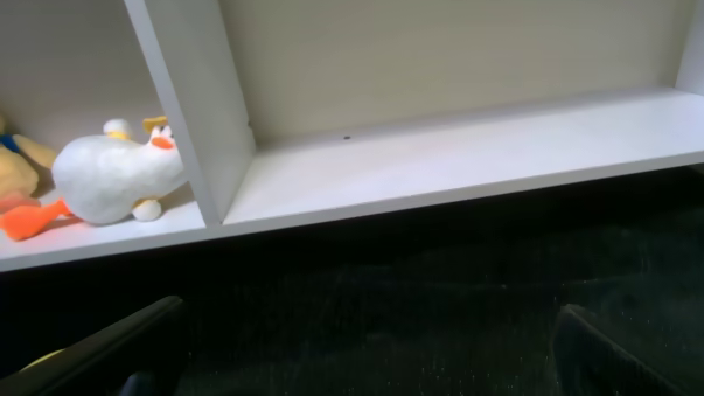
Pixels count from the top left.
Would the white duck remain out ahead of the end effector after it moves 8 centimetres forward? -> Yes
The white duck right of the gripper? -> No
